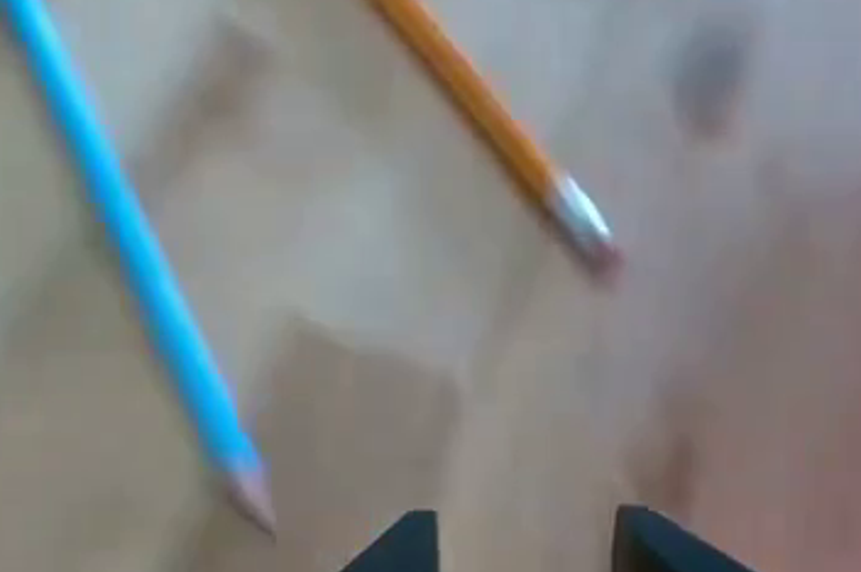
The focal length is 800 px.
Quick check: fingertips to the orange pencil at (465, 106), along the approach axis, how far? 10.6 cm
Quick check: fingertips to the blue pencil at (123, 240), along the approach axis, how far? 7.0 cm
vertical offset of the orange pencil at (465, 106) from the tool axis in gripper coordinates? 5.6 cm up
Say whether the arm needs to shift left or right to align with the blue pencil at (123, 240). left
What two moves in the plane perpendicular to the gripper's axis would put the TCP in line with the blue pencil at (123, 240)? 7.9 cm left, 3.0 cm up
